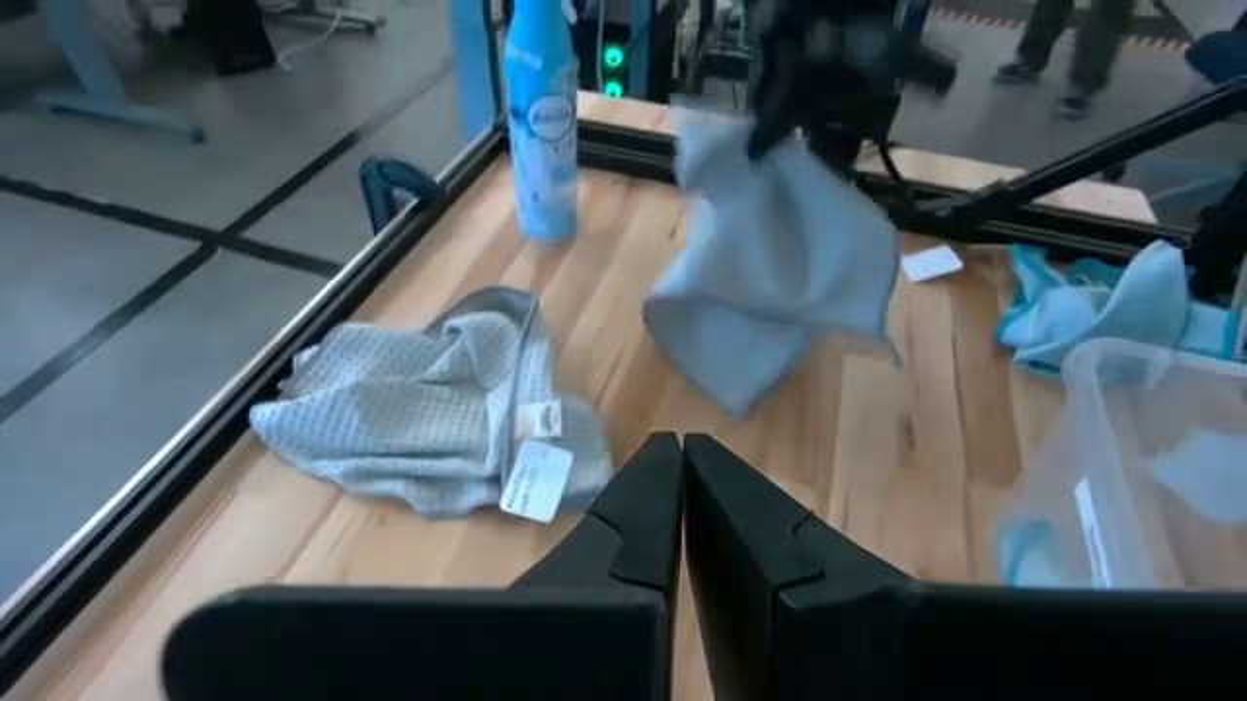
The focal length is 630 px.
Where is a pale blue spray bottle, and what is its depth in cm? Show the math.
Position in the image: (538, 59)
Edges: (509, 121), (575, 121)
Apparent size = 575 - 509 = 66 px
Real size ~ 5.6 cm
Depth = focal length * real size / apparent size = 630 * 5.6 / 66 = 53.5 cm
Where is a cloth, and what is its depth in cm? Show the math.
Position in the image: (386, 419)
Edges: (250, 418), (563, 396)
Apparent size = sqrt((563 - 250)**2 + (418 - 396)**2) = 314 px
Real size ~ 21.4 cm
Depth = focal length * real size / apparent size = 630 * 21.4 / 314 = 42.9 cm
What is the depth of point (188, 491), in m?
0.415
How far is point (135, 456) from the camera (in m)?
1.440
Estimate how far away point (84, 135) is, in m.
2.442
